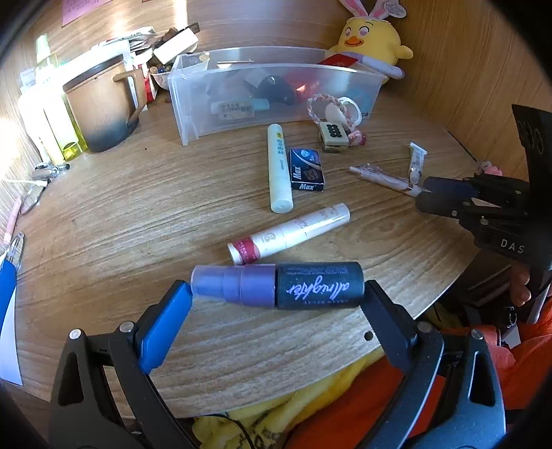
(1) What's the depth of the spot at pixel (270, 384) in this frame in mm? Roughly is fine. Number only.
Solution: 87
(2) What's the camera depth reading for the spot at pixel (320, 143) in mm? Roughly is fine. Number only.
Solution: 208
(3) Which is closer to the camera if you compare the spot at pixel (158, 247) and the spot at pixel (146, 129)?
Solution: spot at pixel (158, 247)
